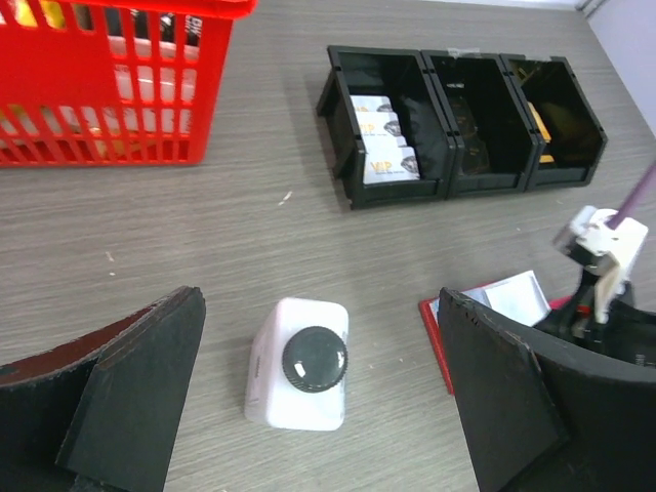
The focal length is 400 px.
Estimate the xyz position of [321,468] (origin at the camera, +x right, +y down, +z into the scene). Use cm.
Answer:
(-0.7, 19.9, 36.0)

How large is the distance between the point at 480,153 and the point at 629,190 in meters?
0.28

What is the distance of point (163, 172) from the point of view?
0.42 meters

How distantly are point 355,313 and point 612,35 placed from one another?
0.77 m

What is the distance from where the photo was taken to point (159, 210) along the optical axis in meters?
0.41

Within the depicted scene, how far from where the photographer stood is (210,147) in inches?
17.65

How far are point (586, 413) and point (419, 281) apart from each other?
1.303 feet

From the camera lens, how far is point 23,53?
0.25 m

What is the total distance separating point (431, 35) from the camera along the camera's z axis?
0.62 metres

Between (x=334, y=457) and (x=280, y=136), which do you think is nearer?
(x=334, y=457)

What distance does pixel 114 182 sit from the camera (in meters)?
0.40

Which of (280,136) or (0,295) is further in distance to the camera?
(280,136)

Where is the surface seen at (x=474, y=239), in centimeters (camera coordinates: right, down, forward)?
(18.1, -1.1, 50.0)

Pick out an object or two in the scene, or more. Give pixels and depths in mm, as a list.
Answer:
- white bottle [302,364]: 214 mm

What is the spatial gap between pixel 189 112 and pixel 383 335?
28.4cm

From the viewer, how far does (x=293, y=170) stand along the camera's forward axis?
1.529ft

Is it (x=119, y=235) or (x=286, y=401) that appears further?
(x=119, y=235)

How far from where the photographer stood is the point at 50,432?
6.6 centimetres
